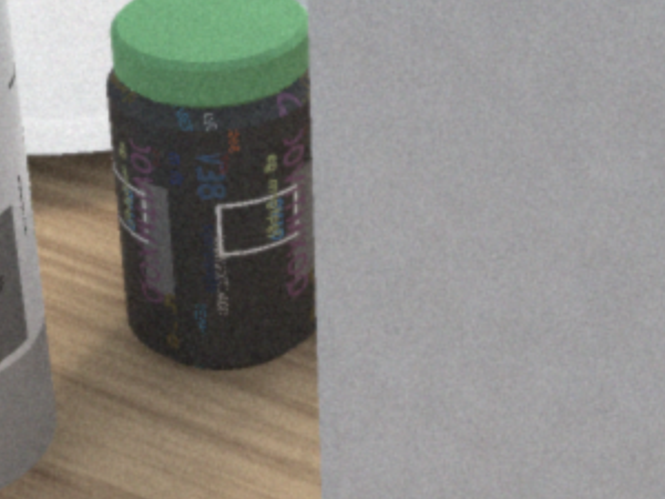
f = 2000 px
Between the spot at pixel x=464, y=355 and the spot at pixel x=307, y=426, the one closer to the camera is the spot at pixel x=464, y=355.
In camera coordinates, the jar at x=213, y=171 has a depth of 23.2in.
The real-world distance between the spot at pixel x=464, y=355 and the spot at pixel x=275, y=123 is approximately 10.4in.
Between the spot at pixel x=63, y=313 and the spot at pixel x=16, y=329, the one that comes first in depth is the spot at pixel x=16, y=329.
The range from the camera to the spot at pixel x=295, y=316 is 24.8in.
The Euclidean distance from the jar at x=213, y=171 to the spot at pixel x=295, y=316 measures 2.5in.
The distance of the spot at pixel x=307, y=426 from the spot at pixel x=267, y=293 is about 1.7in.
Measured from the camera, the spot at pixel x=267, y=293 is 24.3in away.
